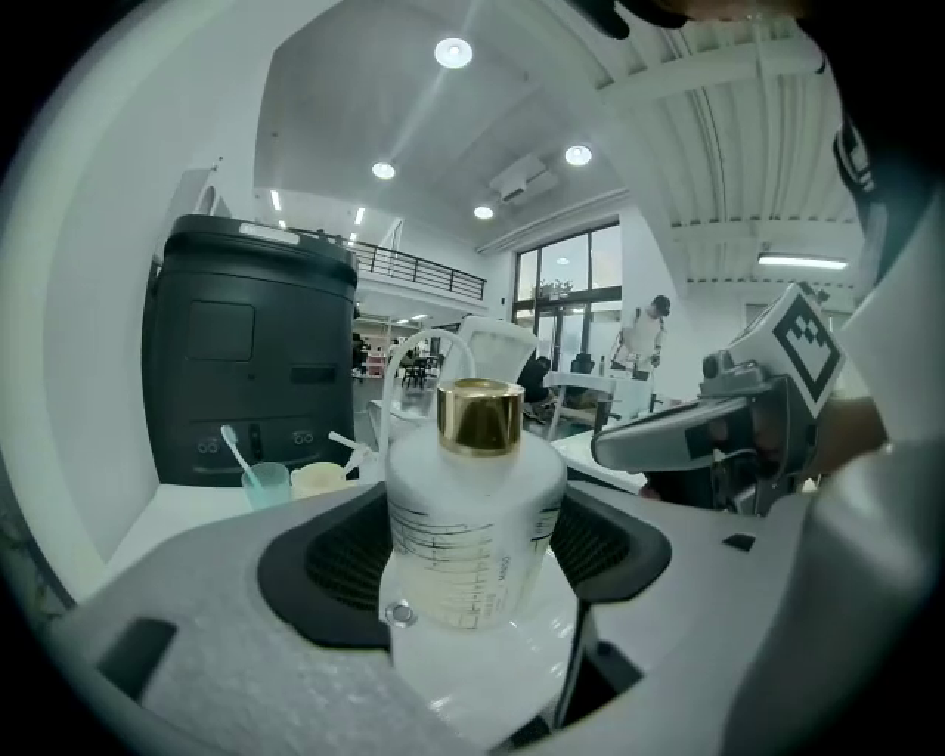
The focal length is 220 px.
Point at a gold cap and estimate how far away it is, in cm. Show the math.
Position in the image: (477, 411)
Edges: (437, 417), (521, 417)
Size in pixels = 521 - 437 = 84 px
Actual size ~ 3.3 cm
Depth = focal length * actual size / size in pixels = 220 * 3.3 / 84 = 8.6 cm
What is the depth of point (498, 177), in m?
4.058
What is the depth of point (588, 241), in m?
4.742
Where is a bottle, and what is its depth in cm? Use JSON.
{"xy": [474, 486], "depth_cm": 7.5}
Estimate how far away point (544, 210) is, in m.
4.832
